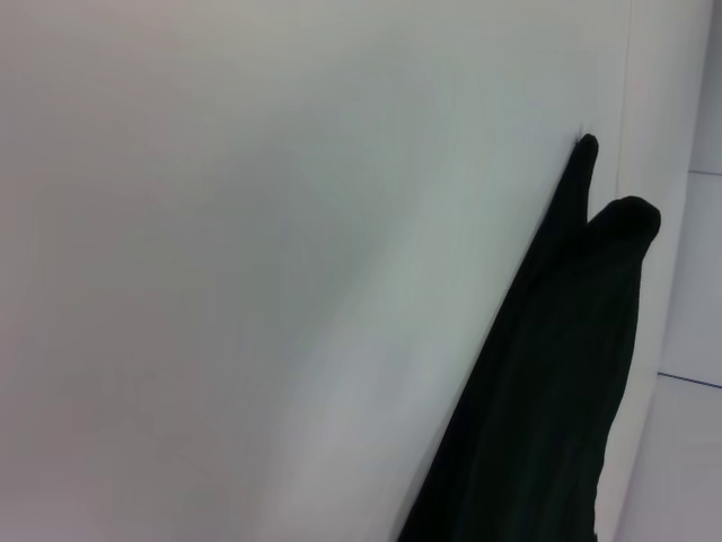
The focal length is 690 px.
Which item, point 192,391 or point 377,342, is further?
point 377,342

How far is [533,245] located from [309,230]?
0.174 m

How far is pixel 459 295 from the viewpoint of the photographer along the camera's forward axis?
0.223 m

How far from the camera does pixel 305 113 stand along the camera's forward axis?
0.421ft

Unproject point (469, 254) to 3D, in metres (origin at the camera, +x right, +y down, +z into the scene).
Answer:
(0.038, -0.007, 0.224)

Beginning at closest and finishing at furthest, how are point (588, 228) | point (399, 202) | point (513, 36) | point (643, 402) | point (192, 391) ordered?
point (192, 391), point (399, 202), point (513, 36), point (588, 228), point (643, 402)

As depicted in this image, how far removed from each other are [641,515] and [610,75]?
88.5 cm

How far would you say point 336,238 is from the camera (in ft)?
0.485

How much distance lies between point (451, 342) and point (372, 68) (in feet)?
0.349

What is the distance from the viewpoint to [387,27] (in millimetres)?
149

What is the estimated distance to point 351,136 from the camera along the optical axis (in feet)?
0.473

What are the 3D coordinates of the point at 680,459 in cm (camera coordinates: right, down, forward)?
(52.1, 29.3, 110.6)

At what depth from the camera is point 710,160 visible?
103.0 centimetres

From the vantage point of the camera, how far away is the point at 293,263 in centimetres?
13.6

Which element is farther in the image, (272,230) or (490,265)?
(490,265)

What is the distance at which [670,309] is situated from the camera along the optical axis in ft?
3.822

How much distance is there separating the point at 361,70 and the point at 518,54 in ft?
0.337
